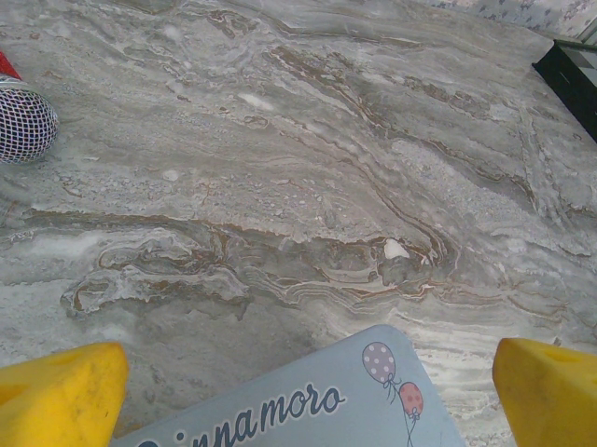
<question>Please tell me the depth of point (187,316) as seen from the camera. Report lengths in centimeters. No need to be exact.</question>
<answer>22 centimeters, roughly.</answer>
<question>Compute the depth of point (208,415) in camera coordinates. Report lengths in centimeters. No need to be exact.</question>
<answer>Roughly 13 centimeters from the viewpoint.</answer>
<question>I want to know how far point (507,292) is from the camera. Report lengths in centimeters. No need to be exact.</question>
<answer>Somewhere near 30 centimeters.</answer>
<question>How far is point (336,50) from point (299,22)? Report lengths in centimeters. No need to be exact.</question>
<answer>About 6 centimeters apart.</answer>
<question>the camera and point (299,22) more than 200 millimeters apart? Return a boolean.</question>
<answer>true</answer>
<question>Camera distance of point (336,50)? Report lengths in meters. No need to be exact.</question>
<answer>It's 0.42 meters away.</answer>
